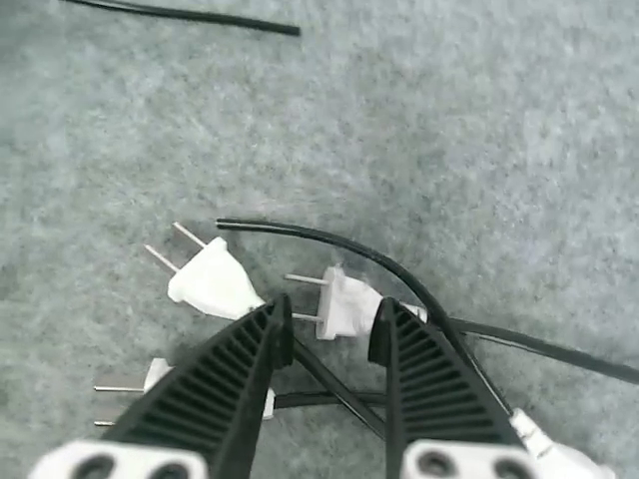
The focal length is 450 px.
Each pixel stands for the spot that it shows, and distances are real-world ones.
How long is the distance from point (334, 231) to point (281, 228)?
2.0cm

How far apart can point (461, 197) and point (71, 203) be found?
144 millimetres

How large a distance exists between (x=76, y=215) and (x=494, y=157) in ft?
0.527

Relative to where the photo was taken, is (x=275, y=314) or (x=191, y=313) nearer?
(x=275, y=314)

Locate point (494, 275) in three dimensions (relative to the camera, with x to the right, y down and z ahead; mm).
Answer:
(70, 16, 176)

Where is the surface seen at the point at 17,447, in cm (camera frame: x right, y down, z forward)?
(-9.5, 6.9, 14.4)

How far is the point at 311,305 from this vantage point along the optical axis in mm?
165

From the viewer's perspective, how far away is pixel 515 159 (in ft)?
0.615

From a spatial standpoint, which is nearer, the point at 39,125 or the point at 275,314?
the point at 275,314

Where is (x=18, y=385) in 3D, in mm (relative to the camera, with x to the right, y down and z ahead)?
(-95, 49, 145)

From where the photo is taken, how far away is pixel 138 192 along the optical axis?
6.35 inches

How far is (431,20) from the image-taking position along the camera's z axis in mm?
196

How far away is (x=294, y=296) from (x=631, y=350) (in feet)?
0.435

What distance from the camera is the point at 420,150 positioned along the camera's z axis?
182mm

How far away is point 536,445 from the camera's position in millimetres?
145

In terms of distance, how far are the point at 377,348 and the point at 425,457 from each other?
0.153 ft

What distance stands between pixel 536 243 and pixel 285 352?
0.385 ft

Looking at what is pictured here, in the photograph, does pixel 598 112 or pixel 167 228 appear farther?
pixel 598 112

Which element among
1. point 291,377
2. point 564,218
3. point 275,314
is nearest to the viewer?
point 275,314

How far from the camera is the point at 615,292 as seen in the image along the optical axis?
180mm

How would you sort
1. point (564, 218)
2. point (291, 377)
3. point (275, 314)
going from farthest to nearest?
point (564, 218) > point (291, 377) > point (275, 314)

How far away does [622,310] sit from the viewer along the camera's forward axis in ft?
0.587

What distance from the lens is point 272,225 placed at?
165 millimetres
